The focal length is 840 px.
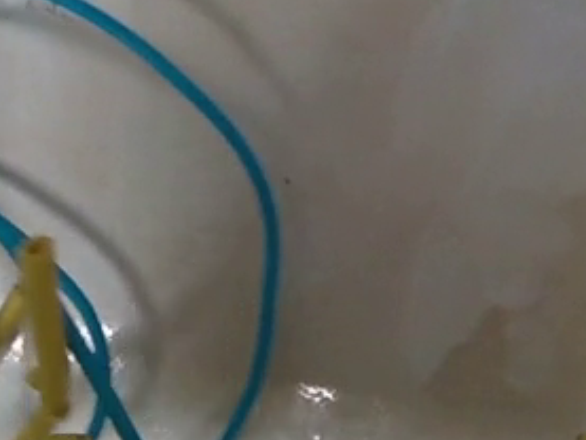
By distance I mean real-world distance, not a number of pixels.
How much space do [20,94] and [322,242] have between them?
44mm

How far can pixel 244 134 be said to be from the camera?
105 mm

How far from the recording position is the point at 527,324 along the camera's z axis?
0.105 m

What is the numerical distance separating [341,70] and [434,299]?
0.031m

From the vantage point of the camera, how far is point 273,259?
0.356ft

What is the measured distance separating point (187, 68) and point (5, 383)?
0.171ft

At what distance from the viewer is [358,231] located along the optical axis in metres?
0.106

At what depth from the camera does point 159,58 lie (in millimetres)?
104

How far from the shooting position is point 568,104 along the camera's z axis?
0.320 feet

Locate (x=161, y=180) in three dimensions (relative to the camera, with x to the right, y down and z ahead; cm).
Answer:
(-1.7, -0.5, 10.8)

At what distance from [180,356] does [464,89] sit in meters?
0.051

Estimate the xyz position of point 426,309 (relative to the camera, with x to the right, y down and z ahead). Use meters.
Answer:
(0.017, 0.011, 0.107)

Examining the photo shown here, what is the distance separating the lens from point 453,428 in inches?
4.34

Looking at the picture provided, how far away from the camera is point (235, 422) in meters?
0.115

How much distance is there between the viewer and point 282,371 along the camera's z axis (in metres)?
0.112

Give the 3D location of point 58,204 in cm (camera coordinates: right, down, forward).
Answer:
(-3.1, -0.2, 11.1)

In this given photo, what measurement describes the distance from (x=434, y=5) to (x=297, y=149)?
2.4 centimetres

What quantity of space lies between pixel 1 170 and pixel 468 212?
61 mm
